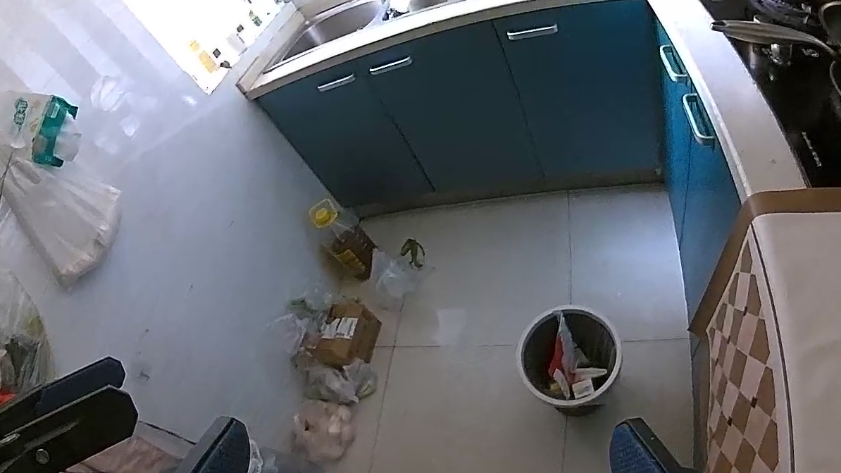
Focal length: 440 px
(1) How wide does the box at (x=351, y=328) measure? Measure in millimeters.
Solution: 180 millimeters
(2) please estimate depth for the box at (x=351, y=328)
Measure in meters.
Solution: 1.385 meters
